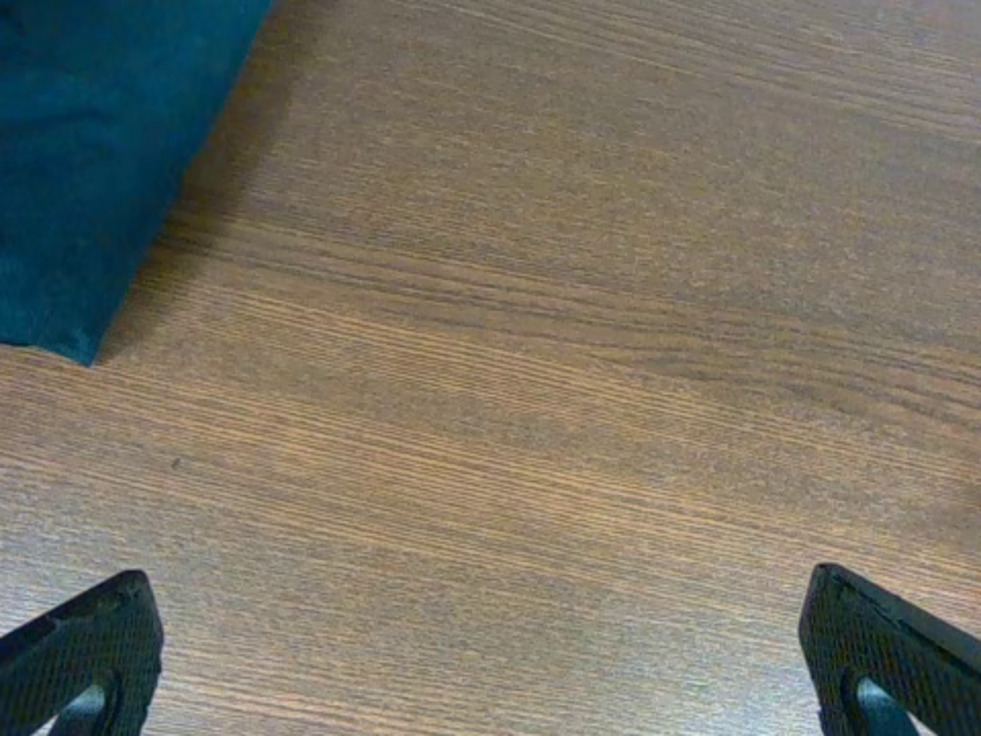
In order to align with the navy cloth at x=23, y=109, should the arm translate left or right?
Left.
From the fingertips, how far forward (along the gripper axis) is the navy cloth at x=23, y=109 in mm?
214mm.
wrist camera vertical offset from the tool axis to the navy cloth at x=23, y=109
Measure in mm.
50mm up.
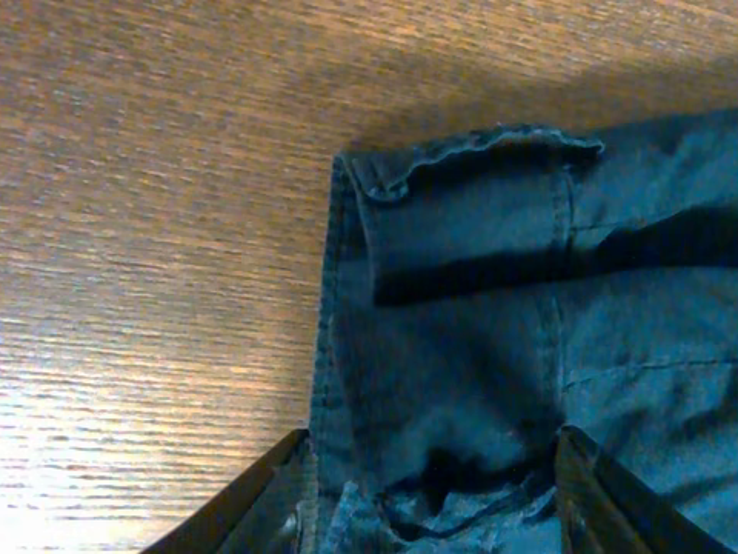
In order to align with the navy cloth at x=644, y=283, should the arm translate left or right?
Right.
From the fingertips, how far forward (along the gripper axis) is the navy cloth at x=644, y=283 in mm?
27mm.
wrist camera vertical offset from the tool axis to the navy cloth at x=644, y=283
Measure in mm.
23mm up.
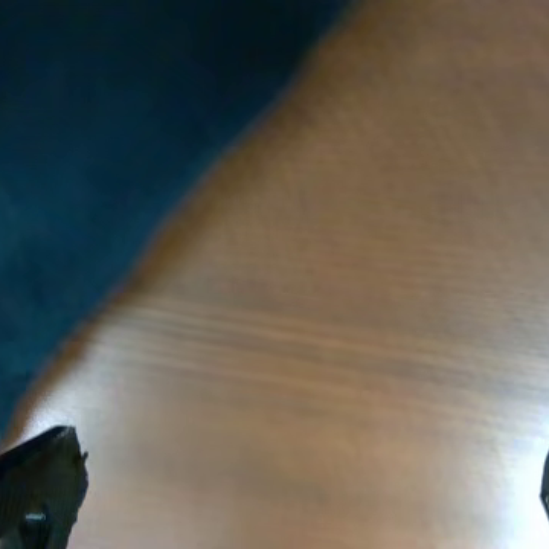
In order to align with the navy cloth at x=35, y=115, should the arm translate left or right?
Left.
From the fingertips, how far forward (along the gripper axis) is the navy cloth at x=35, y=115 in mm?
153mm.
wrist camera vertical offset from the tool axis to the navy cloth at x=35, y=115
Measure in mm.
44mm up.
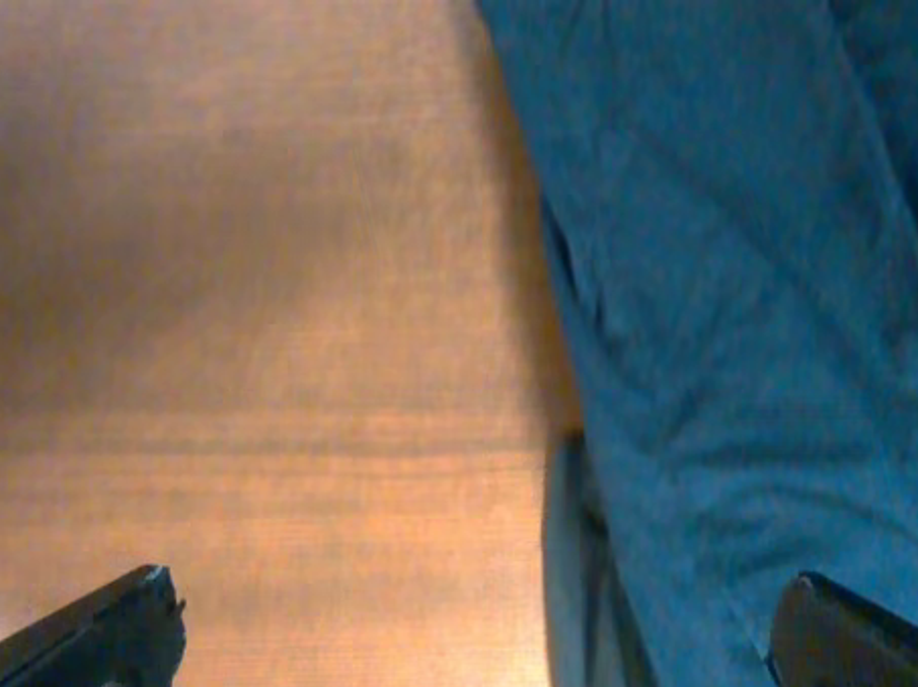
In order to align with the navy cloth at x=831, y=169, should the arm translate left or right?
Right.
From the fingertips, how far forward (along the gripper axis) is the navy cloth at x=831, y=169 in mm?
231mm.
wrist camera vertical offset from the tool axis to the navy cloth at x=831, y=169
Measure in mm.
28mm up.
